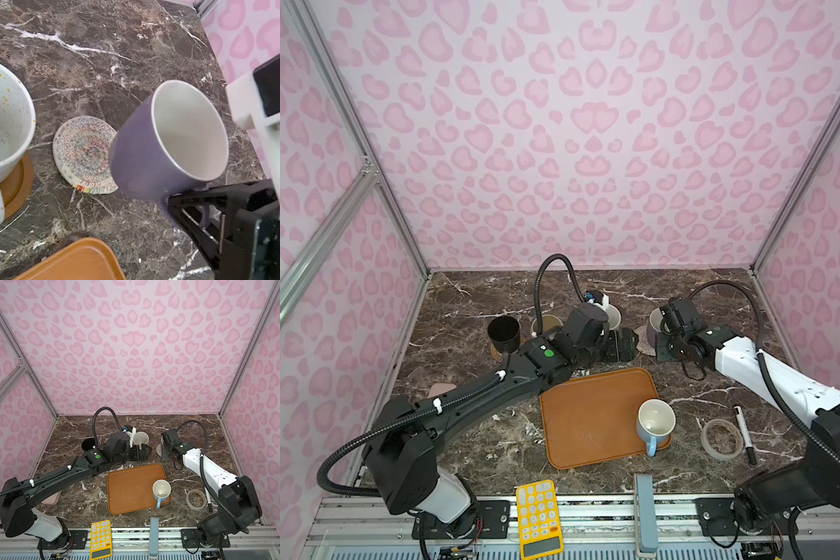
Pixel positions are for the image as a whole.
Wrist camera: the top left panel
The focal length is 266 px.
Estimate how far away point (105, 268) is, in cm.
31.6
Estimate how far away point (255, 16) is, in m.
0.594
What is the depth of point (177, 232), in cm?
39.2
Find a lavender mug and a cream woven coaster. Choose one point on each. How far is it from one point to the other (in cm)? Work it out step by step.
Lavender mug: pixel (145, 155), depth ~ 21.7 cm
Cream woven coaster: pixel (80, 151), depth ~ 34.6 cm
Difference in the image plane ~ 7.7 cm
Depth difference = 34.6 - 21.7 = 12.9 cm
Distance = sqrt(difference in the image plane**2 + depth difference**2) = sqrt(7.7**2 + 12.9**2) = 15.0 cm
